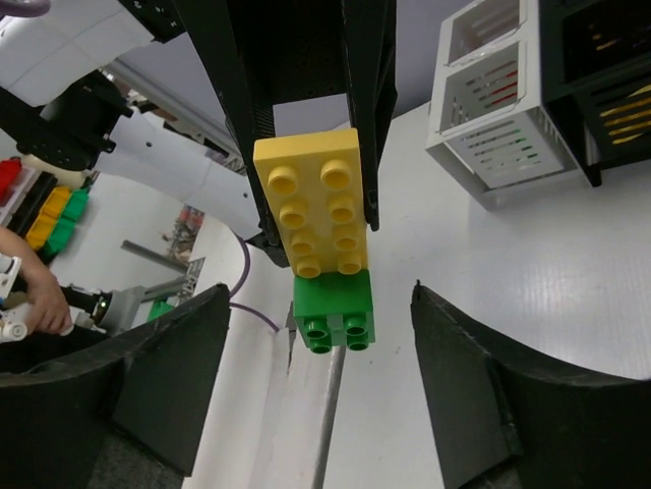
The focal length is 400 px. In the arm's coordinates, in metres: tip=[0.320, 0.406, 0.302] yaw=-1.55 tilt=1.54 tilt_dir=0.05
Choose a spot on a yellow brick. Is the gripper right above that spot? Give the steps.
Yellow brick: pixel (311, 205)
Where the gripper would land: (336, 301)
Gap right in the picture ≈ 0.021 m (as if seen from straight overhead; perspective puts the point's pixel left of the landing spot)
Gap up in the picture ≈ 0.013 m
Picture right, in the arm's axes = (cos(yaw), sin(yaw)) = (cos(-1.55), sin(-1.55)) = (0.021, -1.000)
Picture up, in the arm's axes = (-sin(yaw), cos(yaw)) = (1.000, 0.021)
Move = gap right × picture right + gap up × picture up = 0.021 × (0.021, -1.000) + 0.013 × (1.000, 0.021) = (0.013, -0.021) m
Goal = tip + move = (0.320, 0.406) + (0.013, -0.021) = (0.333, 0.385) m
Length of the move = √(0.013² + (-0.021)²) = 0.025 m
Lined up (within 0.02 m)? 0.025 ≥ 0.02, so no
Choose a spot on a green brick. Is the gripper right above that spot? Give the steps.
Green brick: pixel (335, 312)
Where the gripper would land: (336, 301)
Gap right in the picture ≈ -0.002 m
Gap up in the picture ≈ -0.004 m
Picture right, in the arm's axes = (cos(yaw), sin(yaw)) = (cos(-1.55), sin(-1.55)) = (0.021, -1.000)
Picture up, in the arm's axes = (-sin(yaw), cos(yaw)) = (1.000, 0.021)
Move = gap right × picture right + gap up × picture up = -0.002 × (0.021, -1.000) + (-0.004) × (1.000, 0.021) = (-0.004, 0.002) m
Goal = tip + move = (0.320, 0.406) + (-0.004, 0.002) = (0.316, 0.408) m
Length of the move = √((-0.004)² + 0.002²) = 0.004 m
Lined up (within 0.02 m)? 0.004 < 0.02, so yes
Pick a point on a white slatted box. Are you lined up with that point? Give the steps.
White slatted box: pixel (497, 112)
Where the gripper would land: (336, 301)
Gap right in the picture ≈ 0.058 m
Gap up in the picture ≈ 0.217 m
Picture right, in the arm's axes = (cos(yaw), sin(yaw)) = (cos(-1.55), sin(-1.55)) = (0.021, -1.000)
Picture up, in the arm's axes = (-sin(yaw), cos(yaw)) = (1.000, 0.021)
Move = gap right × picture right + gap up × picture up = 0.058 × (0.021, -1.000) + 0.217 × (1.000, 0.021) = (0.218, -0.053) m
Goal = tip + move = (0.320, 0.406) + (0.218, -0.053) = (0.538, 0.353) m
Length of the move = √(0.218² + (-0.053)²) = 0.224 m
Lined up (within 0.02 m)? 0.224 ≥ 0.02, so no
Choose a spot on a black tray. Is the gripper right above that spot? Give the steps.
Black tray: pixel (600, 83)
Where the gripper would land: (336, 301)
Gap right in the picture ≈ 0.127 m
Gap up in the picture ≈ 0.189 m
Picture right, in the arm's axes = (cos(yaw), sin(yaw)) = (cos(-1.55), sin(-1.55)) = (0.021, -1.000)
Picture up, in the arm's axes = (-sin(yaw), cos(yaw)) = (1.000, 0.021)
Move = gap right × picture right + gap up × picture up = 0.127 × (0.021, -1.000) + 0.189 × (1.000, 0.021) = (0.192, -0.123) m
Goal = tip + move = (0.320, 0.406) + (0.192, -0.123) = (0.512, 0.283) m
Length of the move = √(0.192² + (-0.123)²) = 0.228 m
Lined up (within 0.02 m)? 0.228 ≥ 0.02, so no
